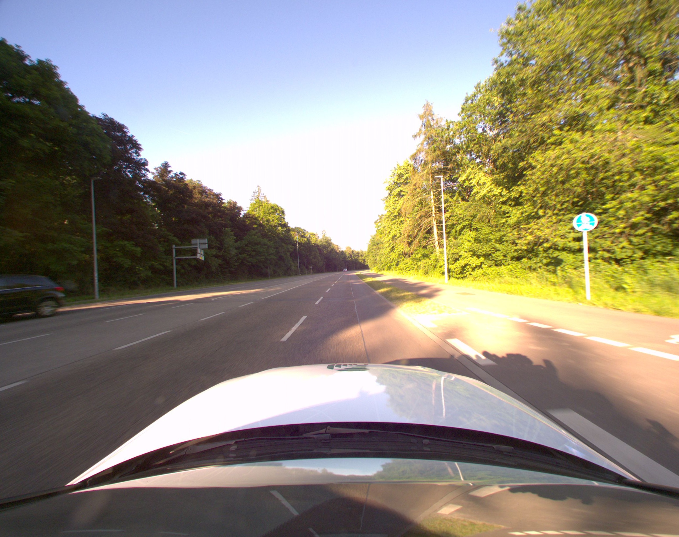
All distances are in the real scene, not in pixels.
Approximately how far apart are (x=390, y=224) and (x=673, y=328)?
39.8m

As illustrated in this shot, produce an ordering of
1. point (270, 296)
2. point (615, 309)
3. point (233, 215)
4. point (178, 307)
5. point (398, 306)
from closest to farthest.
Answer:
point (615, 309) → point (398, 306) → point (178, 307) → point (270, 296) → point (233, 215)

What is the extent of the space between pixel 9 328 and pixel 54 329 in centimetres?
175

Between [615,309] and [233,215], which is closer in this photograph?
[615,309]

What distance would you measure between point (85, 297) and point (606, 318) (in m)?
18.3

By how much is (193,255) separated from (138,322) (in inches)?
1021

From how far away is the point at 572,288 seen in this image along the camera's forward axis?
400 inches

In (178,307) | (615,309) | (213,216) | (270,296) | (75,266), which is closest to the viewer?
(615,309)

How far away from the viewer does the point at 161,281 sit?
27314 millimetres

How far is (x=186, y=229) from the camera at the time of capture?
28651 mm

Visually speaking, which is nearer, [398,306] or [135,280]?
[398,306]

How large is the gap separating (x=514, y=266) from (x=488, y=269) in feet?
6.20

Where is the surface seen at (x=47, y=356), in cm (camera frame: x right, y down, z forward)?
(-560, 166, 479)

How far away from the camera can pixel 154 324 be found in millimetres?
7570

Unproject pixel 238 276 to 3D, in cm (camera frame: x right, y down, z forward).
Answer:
(-1788, 161, 4292)

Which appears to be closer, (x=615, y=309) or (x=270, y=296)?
(x=615, y=309)

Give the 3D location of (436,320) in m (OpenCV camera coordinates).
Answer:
(2.65, 1.53, 7.34)

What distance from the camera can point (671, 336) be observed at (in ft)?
15.2

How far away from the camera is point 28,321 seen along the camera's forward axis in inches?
350

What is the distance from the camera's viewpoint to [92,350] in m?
5.06

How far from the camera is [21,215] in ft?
46.5

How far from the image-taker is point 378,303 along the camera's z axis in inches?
447

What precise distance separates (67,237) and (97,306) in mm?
8328
